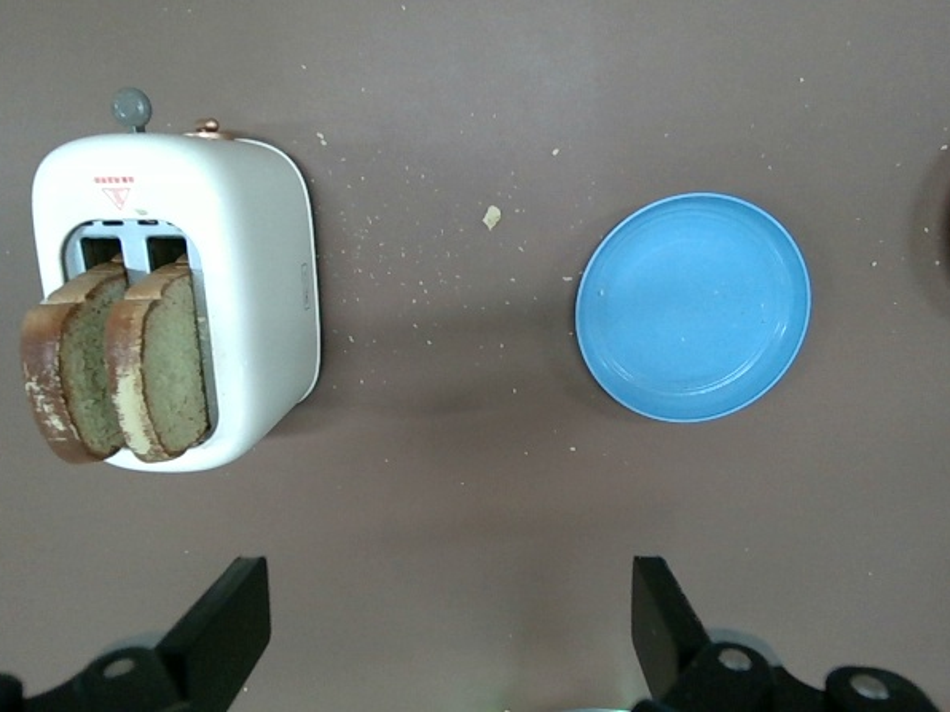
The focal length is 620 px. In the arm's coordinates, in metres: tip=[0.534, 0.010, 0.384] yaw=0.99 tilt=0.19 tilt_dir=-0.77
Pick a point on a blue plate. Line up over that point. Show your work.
Blue plate: pixel (694, 309)
Spot straight below the gripper: (494, 284)
Gap right in the picture ≈ 0.174 m
Gap up in the picture ≈ -0.025 m
Picture right, in the arm's axes = (cos(yaw), sin(yaw)) = (cos(0.99), sin(0.99)) = (0.549, 0.836)
Picture up, in the arm's axes = (-sin(yaw), cos(yaw)) = (-0.836, 0.549)
Move = gap right · picture right + gap up · picture up = 0.174 · (0.549, 0.836) + (-0.025) · (-0.836, 0.549) = (0.116, 0.132) m
Target = tip + move = (0.534, 0.010) + (0.116, 0.132) = (0.650, 0.142) m
Length of the move = √(0.116² + 0.132²) = 0.176 m
Lined up already (within 0.02 m)? 0.176 ≥ 0.02, so no
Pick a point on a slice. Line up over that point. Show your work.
Slice: pixel (62, 330)
Spot straight below the gripper: (494, 284)
Gap right in the picture ≈ -0.224 m
Gap up in the picture ≈ 0.024 m (measured parallel to the ground, though from here the point appears below the landing spot)
Picture right, in the arm's axes = (cos(yaw), sin(yaw)) = (cos(0.99), sin(0.99)) = (0.549, 0.836)
Picture up, in the arm's axes = (-sin(yaw), cos(yaw)) = (-0.836, 0.549)
Move = gap right · picture right + gap up · picture up = -0.224 · (0.549, 0.836) + 0.024 · (-0.836, 0.549) = (-0.143, -0.174) m
Target = tip + move = (0.534, 0.010) + (-0.143, -0.174) = (0.391, -0.164) m
Length of the move = √((-0.143)² + (-0.174)²) = 0.225 m
Lined up already (within 0.02 m)? 0.225 ≥ 0.02, so no
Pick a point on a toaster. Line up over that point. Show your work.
Toaster: pixel (211, 198)
Spot straight below the gripper: (494, 284)
Gap right in the picture ≈ -0.167 m
Gap up in the picture ≈ 0.088 m
Picture right, in the arm's axes = (cos(yaw), sin(yaw)) = (cos(0.99), sin(0.99)) = (0.549, 0.836)
Picture up, in the arm's axes = (-sin(yaw), cos(yaw)) = (-0.836, 0.549)
Move = gap right · picture right + gap up · picture up = -0.167 · (0.549, 0.836) + 0.088 · (-0.836, 0.549) = (-0.165, -0.091) m
Target = tip + move = (0.534, 0.010) + (-0.165, -0.091) = (0.369, -0.081) m
Length of the move = √((-0.165)² + (-0.091)²) = 0.188 m
Lined up already (within 0.02 m)? 0.188 ≥ 0.02, so no
